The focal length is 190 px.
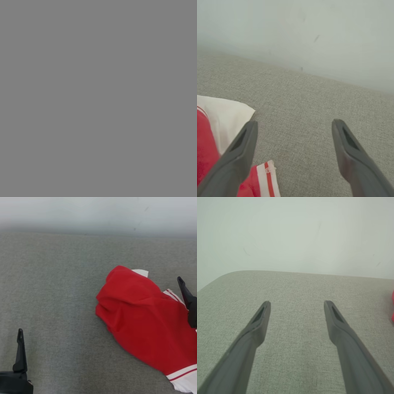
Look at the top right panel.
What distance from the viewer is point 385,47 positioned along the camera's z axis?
1.260 ft

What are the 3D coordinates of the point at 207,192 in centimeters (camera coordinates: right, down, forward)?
(-3.1, 3.3, 6.3)

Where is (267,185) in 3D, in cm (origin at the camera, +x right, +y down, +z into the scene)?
(-2.6, 8.0, 16.1)

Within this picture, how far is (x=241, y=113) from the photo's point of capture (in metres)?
0.232

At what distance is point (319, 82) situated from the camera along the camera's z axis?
1.050ft

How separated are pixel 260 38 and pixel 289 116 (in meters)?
0.296

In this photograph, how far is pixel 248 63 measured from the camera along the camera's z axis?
1.159 feet

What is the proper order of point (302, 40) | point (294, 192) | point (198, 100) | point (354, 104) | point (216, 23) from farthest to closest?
point (216, 23)
point (302, 40)
point (354, 104)
point (198, 100)
point (294, 192)

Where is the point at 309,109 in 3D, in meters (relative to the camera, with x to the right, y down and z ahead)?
(0.020, 0.015, 0.257)

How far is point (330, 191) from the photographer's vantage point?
6.70 inches

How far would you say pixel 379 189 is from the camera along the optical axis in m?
0.063

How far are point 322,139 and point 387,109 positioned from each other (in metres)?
0.123

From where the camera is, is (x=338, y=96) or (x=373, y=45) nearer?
(x=338, y=96)

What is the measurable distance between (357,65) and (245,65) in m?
0.248

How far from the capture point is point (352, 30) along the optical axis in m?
0.388

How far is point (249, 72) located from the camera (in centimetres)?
32.3

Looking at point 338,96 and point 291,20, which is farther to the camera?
point 291,20

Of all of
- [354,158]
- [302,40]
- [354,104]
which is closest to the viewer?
[354,158]

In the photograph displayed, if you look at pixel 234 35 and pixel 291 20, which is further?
pixel 234 35

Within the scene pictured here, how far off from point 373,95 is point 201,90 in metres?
0.264

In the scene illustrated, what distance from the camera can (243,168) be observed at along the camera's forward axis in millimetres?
84

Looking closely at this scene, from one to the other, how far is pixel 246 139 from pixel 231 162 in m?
0.016
